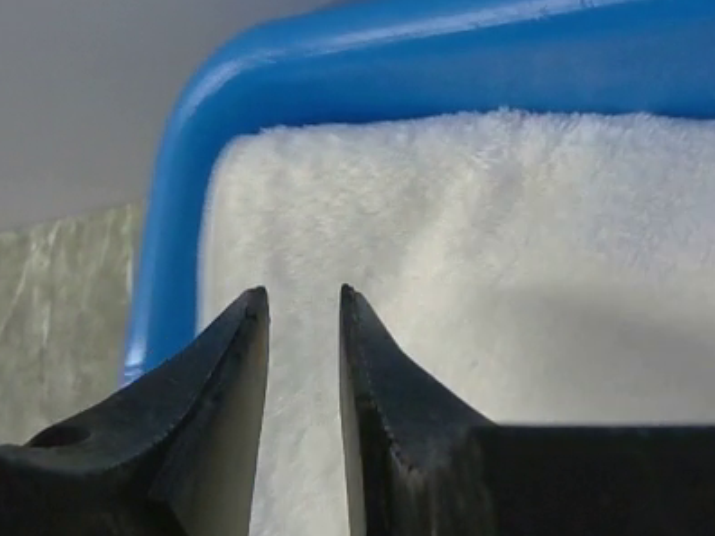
The estimated depth of the point at (560, 109) from the camera is 17.3 cm.
The camera sees the point at (154, 522) at a depth of 6.9 cm.
The direct distance between the point at (148, 138) and the point at (587, 83) works out to 22.3 cm.
Comparing the point at (148, 138) and the point at (587, 83), the smaller distance from the camera belongs to the point at (587, 83).
Taking the point at (437, 29) as the reference, the point at (147, 2) is farther away by 4.8 cm.
The direct distance between the point at (560, 109) and the point at (147, 2) works out to 12.1 cm.
